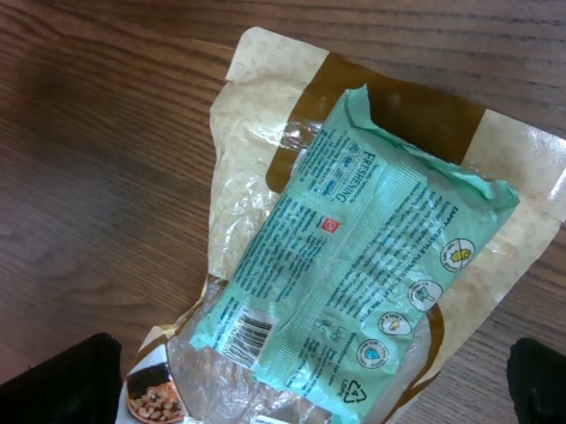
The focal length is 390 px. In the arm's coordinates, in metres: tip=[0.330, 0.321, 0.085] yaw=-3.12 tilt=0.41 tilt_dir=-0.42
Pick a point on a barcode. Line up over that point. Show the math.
Barcode: at (247, 339)
Where the gripper would land: (376, 273)
Error right in the image ≈ -0.045 m
Error up in the image ≈ -0.028 m
Image right, in the arm's axes = (cos(yaw), sin(yaw)) = (cos(-3.12), sin(-3.12)) = (-1.000, -0.022)
Image up, in the arm's axes = (-sin(yaw), cos(yaw)) = (0.022, -1.000)
Move = error right × image right + error up × image up = -0.045 × (-1.000, -0.022) + (-0.028) × (0.022, -1.000) = (0.044, 0.029) m
New position = tip + move = (0.330, 0.321) + (0.044, 0.029) = (0.374, 0.350) m
Length of the move = √(0.044² + 0.029²) = 0.053 m
Already lined up (within 0.02 m)? 0.053 ≥ 0.02, so no
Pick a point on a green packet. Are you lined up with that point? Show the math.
Green packet: at (383, 220)
Where the gripper would land: (376, 273)
Error right in the image ≈ 0.002 m
Error up in the image ≈ 0.020 m
Image right, in the arm's axes = (cos(yaw), sin(yaw)) = (cos(-3.12), sin(-3.12)) = (-1.000, -0.022)
Image up, in the arm's axes = (-sin(yaw), cos(yaw)) = (0.022, -1.000)
Move = error right × image right + error up × image up = 0.002 × (-1.000, -0.022) + 0.020 × (0.022, -1.000) = (-0.002, -0.020) m
New position = tip + move = (0.330, 0.321) + (-0.002, -0.020) = (0.328, 0.301) m
Length of the move = √((-0.002)² + (-0.020)²) = 0.02010 m
Lined up (within 0.02 m)? 0.02010 ≥ 0.02, so no
